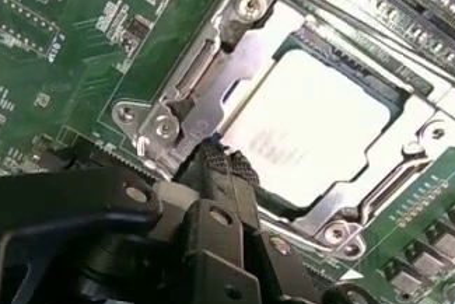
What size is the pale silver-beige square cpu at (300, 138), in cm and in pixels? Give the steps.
Actual span ≈ 4.3 cm
Opposite edges: (263, 188), (348, 78)
Span in pixels = √((348 − 263)² + (188 − 78)²) = 139 px
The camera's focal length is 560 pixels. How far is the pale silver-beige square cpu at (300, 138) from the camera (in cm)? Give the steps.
Depth = focal length × actual span ÷ span in pixels = 560 × 4.3 ÷ 139 = 17.3 cm
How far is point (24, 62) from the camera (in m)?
0.174
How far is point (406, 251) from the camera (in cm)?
19.8
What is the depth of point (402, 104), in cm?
16.3
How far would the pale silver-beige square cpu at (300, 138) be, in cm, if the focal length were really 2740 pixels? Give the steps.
Depth = focal length × actual span ÷ span in pixels = 2740 × 4.3 ÷ 139 = 84.8 cm
